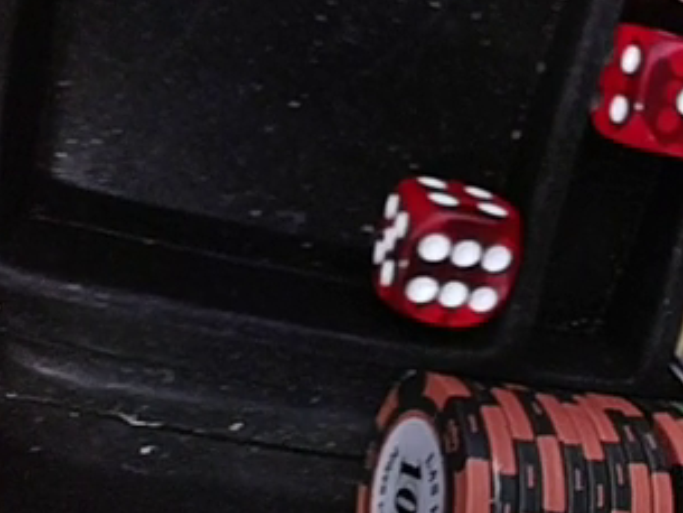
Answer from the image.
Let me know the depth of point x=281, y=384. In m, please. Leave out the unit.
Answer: 0.115
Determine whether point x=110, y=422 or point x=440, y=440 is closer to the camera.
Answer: point x=440, y=440
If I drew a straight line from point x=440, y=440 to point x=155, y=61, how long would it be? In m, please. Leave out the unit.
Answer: 0.060
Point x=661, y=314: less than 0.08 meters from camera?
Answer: Nope.
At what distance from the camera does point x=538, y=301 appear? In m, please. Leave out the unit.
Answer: 0.110
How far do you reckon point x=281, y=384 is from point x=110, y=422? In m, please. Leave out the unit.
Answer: 0.028
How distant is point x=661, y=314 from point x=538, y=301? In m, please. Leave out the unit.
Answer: 0.018
